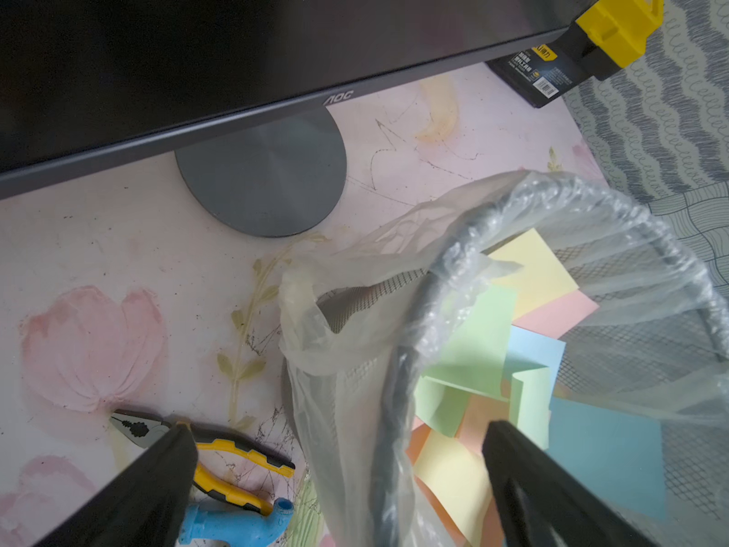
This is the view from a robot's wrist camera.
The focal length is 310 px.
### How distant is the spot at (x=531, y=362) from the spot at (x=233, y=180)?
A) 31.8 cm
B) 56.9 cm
A

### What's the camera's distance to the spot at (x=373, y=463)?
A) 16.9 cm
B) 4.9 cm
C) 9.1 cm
C

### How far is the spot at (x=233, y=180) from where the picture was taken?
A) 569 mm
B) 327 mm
B

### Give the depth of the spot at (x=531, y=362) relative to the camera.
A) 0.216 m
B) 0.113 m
A

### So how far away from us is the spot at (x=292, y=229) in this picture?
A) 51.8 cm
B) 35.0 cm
B

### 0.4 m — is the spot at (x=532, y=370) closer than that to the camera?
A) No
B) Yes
B

